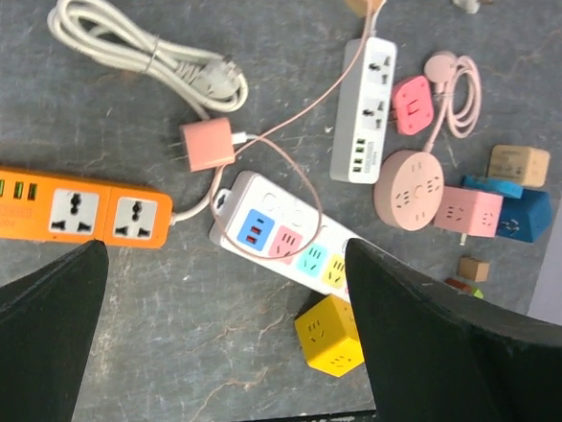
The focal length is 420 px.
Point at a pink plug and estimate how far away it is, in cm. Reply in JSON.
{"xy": [413, 107], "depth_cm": 51.0}
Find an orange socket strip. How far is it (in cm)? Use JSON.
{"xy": [18, 203], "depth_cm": 30.2}
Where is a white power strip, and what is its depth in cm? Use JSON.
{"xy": [365, 91], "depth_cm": 44.8}
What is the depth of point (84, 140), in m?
0.35
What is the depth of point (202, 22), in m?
0.38
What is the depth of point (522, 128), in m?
0.67
